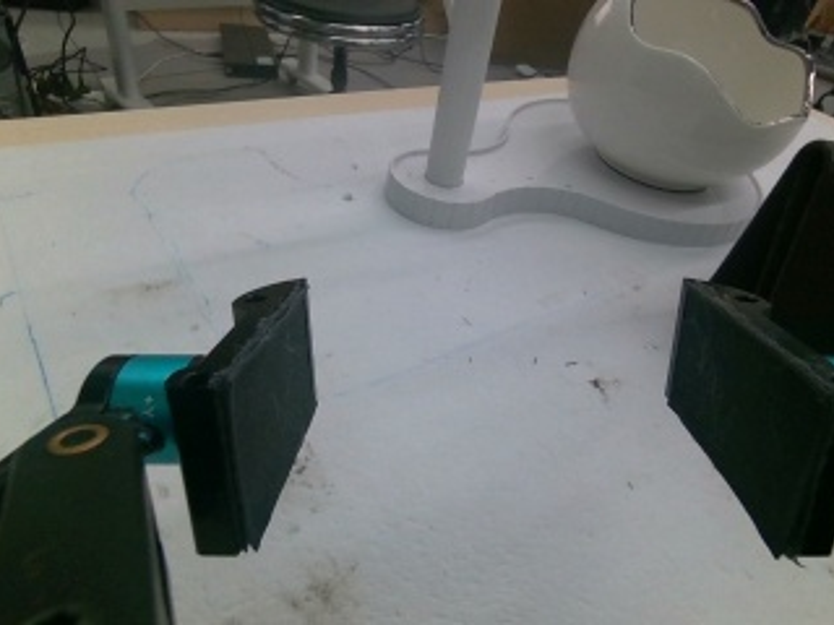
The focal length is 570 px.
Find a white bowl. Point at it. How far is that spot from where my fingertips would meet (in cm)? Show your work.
Where the fingertips would meet: at (491, 350), depth ≈ 11.4 cm
White bowl: at (689, 89), depth ≈ 27.1 cm
Forward = object depth - fingertip depth = 27.1 - 11.4 = 15.7 cm
Right of the fingertips ≈ 10.9 cm
Down from the fingertips ≈ -11.5 cm
Distance = √(forward² + right² + down²) = √(15.7² + 10.9² + (-11.5)²) = 22.3 cm
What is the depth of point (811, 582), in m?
0.17
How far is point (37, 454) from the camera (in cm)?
6.6
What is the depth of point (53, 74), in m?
1.59
